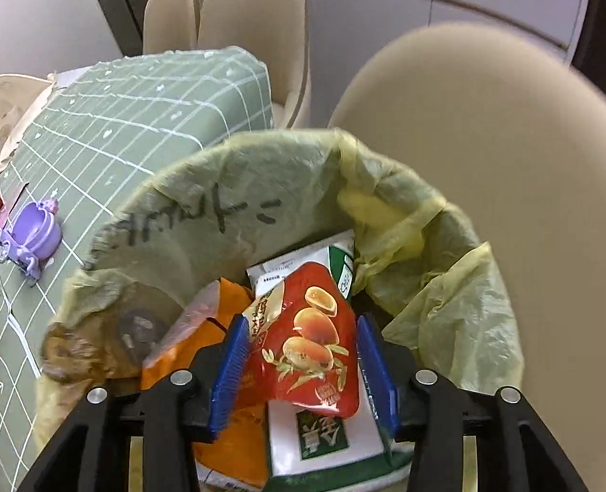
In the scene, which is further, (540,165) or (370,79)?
(370,79)

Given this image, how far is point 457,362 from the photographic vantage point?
4.41 inches

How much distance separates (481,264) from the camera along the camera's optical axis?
0.122 m

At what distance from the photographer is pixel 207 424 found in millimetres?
60

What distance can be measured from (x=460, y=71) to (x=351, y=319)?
15.6 centimetres

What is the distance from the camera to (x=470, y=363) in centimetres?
10.6

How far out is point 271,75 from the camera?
0.695m

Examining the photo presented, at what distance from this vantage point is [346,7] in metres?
0.709

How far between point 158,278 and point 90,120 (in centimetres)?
35.9

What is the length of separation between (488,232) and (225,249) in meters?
0.151

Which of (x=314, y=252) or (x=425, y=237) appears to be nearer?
(x=425, y=237)

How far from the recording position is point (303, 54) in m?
0.618

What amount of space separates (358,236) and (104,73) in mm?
654

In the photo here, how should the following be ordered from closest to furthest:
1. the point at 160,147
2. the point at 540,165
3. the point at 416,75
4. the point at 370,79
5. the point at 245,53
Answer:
the point at 540,165
the point at 416,75
the point at 370,79
the point at 160,147
the point at 245,53

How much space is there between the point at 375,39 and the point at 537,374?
1001 mm

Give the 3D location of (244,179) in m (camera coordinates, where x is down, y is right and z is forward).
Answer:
(-0.037, -0.032, 0.158)

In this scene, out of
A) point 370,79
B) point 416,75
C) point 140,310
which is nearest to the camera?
point 140,310

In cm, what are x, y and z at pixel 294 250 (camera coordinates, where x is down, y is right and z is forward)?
(0.3, -0.5, 18.6)

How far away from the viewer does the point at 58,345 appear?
3.62 inches

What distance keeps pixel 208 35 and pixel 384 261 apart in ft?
3.043

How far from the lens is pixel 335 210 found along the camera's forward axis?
175mm

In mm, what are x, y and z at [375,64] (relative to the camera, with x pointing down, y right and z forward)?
(-148, 59, 201)

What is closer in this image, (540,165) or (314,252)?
(540,165)
